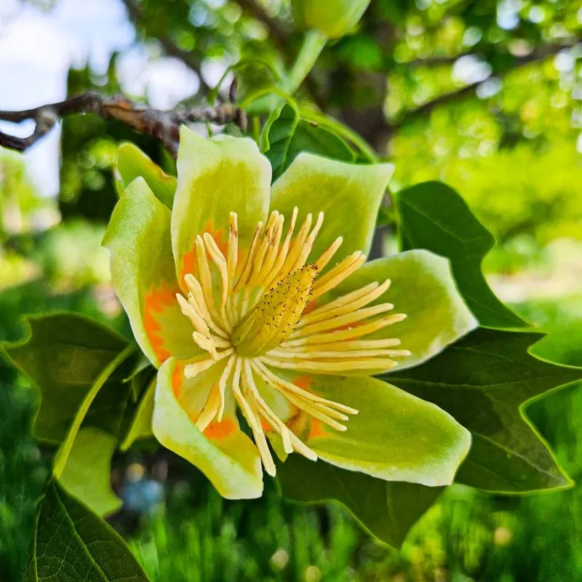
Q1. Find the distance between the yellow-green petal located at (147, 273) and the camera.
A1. 6.0 inches from the camera.

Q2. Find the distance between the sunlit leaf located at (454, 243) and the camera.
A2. 7.7 inches from the camera.

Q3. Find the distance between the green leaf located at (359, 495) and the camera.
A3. 7.0 inches from the camera.

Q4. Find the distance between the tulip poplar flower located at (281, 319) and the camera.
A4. 6.3 inches from the camera.

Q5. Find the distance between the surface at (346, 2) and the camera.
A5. 8.2 inches from the camera.

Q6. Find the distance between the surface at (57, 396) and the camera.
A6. 6.5 inches from the camera.

